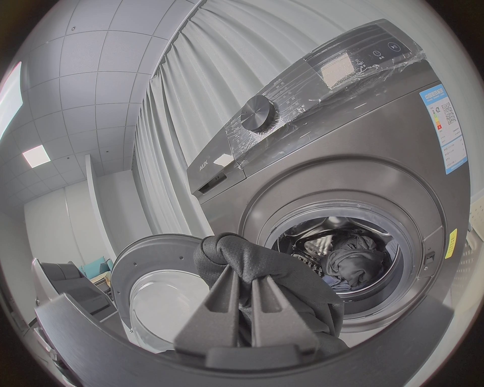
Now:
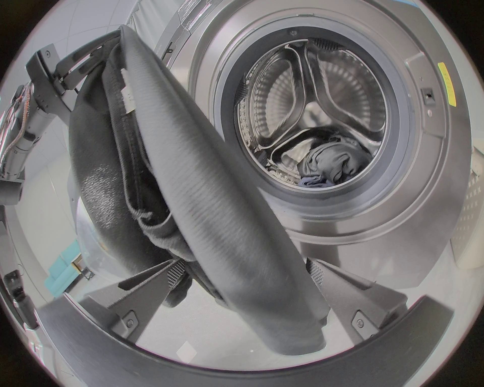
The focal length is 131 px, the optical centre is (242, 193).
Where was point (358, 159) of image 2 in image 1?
[371, 273]
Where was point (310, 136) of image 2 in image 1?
[331, 234]
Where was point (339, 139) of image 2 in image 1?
[356, 238]
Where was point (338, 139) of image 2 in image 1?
[355, 238]
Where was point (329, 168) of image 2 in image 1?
[348, 277]
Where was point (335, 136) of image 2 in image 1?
[352, 234]
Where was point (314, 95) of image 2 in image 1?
hidden
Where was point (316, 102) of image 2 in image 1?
hidden
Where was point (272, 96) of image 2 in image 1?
hidden
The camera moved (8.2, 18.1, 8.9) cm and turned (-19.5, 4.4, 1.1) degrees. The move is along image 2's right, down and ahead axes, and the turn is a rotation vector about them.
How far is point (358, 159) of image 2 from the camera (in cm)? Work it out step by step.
In image 1: (371, 273)
Lens distortion: too large to triangulate
Depth by eye: about 20.6 cm
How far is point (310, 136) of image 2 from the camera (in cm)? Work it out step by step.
In image 1: (331, 234)
Lens distortion: too large to triangulate
Depth by eye: about 40.1 cm
